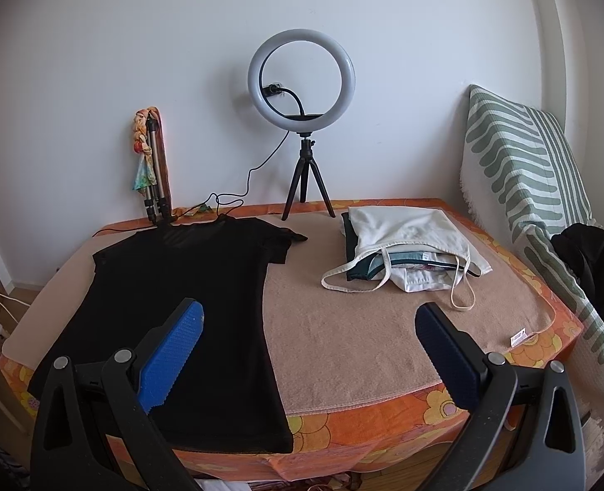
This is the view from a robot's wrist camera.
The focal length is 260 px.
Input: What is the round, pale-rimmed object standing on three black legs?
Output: A ring light
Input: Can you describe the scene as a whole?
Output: A table with an orange floral cover and a beige cloth on top stands against a white wall. A black garment is spread out on the left, a pile of folded fabric sits on the right, and a ring light stands at the back. A green and white patterned cushion or cover is off to the right, and two gripper fingers reach in from the bottom.
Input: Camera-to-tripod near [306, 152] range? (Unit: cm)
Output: around 59.3 cm
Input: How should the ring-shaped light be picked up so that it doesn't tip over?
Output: Grip it by the stand's central post just below the ring, and lift it upright while keeping its cable slack.
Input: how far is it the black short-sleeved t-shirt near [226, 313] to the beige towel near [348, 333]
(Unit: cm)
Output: around 17.6 cm
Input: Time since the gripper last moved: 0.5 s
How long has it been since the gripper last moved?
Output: 0.5 seconds
